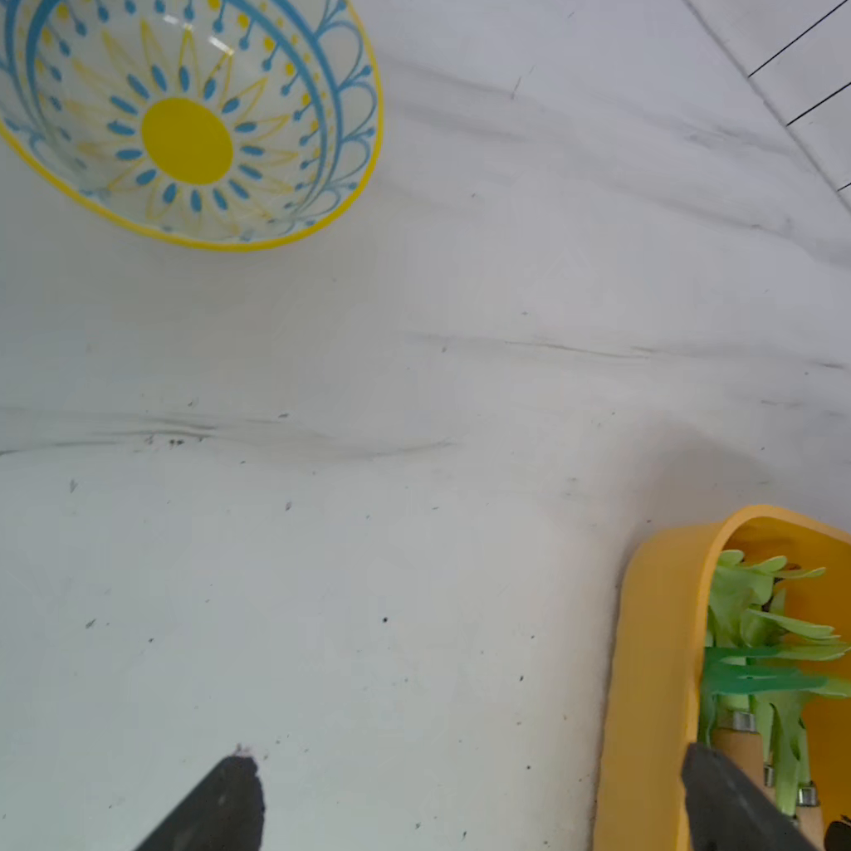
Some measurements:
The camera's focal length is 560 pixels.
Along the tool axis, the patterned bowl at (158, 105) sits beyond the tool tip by 18.5 cm.
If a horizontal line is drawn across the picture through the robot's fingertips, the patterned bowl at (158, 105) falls above it.
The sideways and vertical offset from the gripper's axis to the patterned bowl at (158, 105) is 11.1 cm left and 10.4 cm up.
